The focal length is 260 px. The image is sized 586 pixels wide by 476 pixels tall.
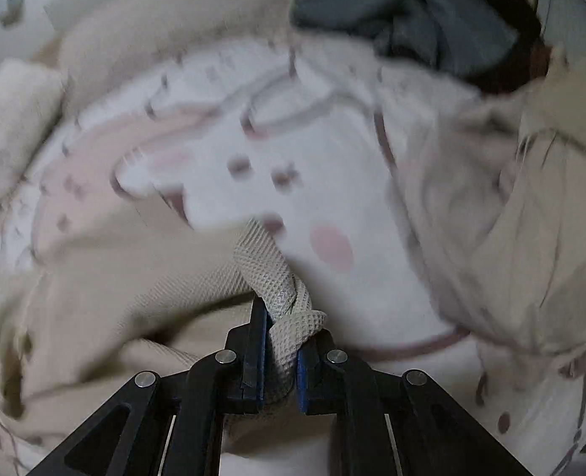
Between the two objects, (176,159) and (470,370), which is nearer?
(470,370)

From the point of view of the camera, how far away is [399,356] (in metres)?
0.152

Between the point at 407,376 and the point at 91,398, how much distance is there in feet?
0.761

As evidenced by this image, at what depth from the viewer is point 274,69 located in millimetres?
331

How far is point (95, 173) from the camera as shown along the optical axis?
0.939 feet

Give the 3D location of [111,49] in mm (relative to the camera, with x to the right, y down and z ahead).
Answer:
(-417, -448, 373)

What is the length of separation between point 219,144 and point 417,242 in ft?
0.739

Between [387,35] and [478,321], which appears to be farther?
[387,35]

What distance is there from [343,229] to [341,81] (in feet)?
0.736

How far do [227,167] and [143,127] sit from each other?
0.192 m

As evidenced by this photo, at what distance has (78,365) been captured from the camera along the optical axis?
0.141m

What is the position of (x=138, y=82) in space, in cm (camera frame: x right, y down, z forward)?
(-31.8, -32.9, 40.1)

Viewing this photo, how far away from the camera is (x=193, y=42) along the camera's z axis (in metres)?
0.415

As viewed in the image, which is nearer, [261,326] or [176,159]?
[261,326]

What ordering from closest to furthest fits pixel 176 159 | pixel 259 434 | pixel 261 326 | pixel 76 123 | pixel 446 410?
pixel 446 410, pixel 261 326, pixel 259 434, pixel 176 159, pixel 76 123

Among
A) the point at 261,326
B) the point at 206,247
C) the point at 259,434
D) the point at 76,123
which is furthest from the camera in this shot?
the point at 76,123

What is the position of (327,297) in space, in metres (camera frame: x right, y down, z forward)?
(0.024, 0.042, 0.179)

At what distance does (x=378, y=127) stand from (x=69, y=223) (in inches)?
15.75

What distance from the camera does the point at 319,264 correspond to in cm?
19.1

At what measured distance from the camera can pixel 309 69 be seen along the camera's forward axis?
319mm

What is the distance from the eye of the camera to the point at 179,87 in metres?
0.353

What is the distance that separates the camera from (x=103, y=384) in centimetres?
14.3

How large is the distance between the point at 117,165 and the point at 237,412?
0.347m
